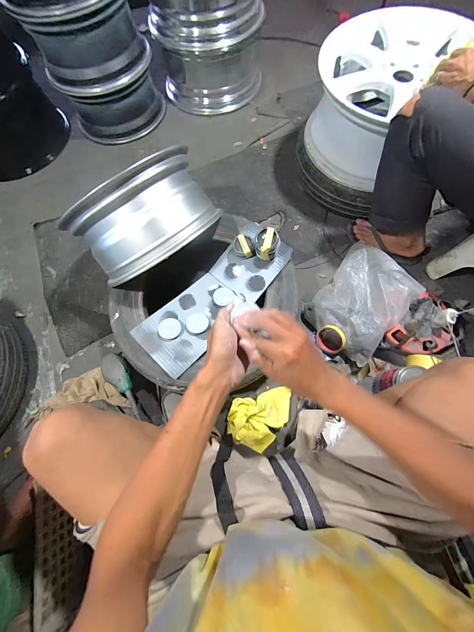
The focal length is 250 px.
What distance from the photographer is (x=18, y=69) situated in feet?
3.168

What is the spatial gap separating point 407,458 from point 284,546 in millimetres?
175

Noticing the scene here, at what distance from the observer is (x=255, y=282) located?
2.312 ft

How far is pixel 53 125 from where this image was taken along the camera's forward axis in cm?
114.8

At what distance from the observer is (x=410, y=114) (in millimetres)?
513

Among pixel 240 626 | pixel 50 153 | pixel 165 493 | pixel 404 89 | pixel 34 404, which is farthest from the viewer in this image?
pixel 50 153

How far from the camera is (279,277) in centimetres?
69.7

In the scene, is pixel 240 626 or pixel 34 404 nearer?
pixel 240 626

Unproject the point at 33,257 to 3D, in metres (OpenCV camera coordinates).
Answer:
(-0.784, -0.224, 0.958)

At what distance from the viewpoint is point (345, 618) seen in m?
0.190

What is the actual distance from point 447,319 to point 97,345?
3.392ft

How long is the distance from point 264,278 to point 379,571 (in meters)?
0.580

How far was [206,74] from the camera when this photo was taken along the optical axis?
3.658 feet

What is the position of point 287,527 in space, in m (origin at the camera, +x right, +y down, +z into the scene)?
(0.058, 0.243, 0.287)

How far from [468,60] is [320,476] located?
3.007 ft

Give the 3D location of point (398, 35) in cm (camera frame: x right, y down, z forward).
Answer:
(45.7, -79.5, 70.4)

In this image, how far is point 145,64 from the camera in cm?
100.8

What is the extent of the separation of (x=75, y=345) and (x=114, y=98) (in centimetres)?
105.9

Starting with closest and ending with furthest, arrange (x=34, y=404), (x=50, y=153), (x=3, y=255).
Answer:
(x=34, y=404), (x=3, y=255), (x=50, y=153)

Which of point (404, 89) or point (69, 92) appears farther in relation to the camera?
point (69, 92)

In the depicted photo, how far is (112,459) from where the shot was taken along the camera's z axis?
35.8cm

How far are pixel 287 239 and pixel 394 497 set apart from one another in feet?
2.578

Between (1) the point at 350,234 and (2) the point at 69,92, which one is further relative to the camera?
(2) the point at 69,92
